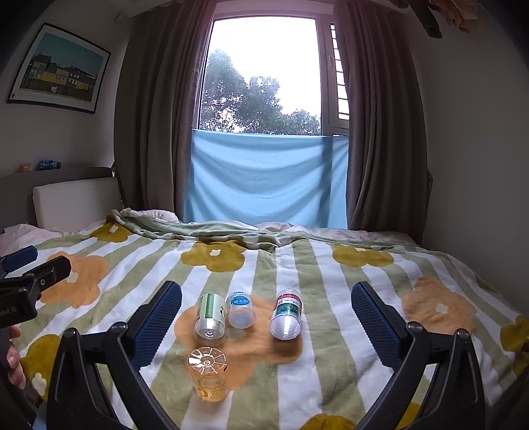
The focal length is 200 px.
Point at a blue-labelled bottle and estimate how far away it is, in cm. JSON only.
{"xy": [241, 309], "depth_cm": 39.1}
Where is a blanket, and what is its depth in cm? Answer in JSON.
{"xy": [333, 290], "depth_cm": 52.1}
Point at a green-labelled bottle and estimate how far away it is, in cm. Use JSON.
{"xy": [210, 316], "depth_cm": 35.3}
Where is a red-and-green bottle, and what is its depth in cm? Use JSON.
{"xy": [286, 312], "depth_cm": 35.3}
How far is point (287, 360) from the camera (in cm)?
30.4
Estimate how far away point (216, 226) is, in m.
0.89
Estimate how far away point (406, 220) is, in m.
1.09
